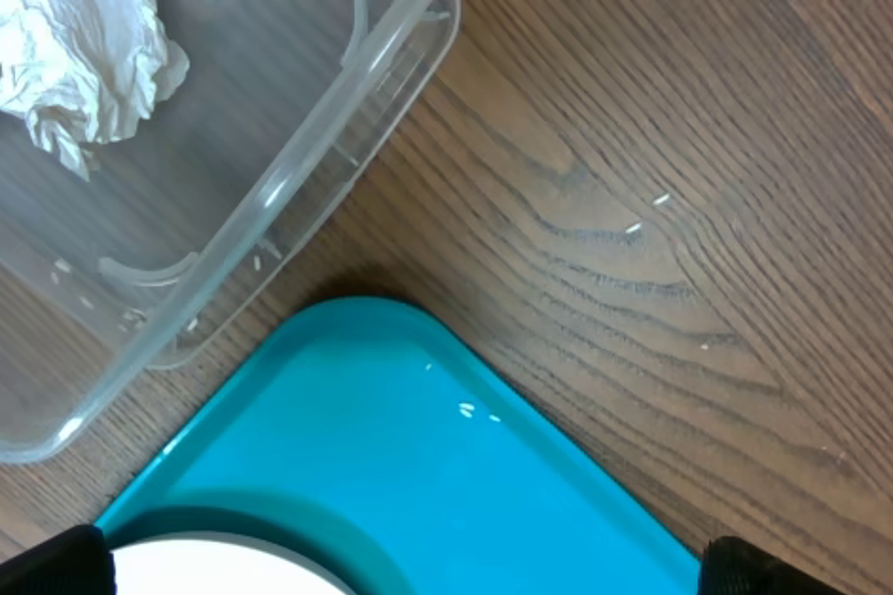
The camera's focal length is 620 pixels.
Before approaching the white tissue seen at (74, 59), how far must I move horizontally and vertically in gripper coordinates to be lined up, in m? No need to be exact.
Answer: Left 0.10 m, then up 0.07 m.
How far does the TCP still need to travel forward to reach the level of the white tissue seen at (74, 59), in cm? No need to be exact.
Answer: 13 cm.
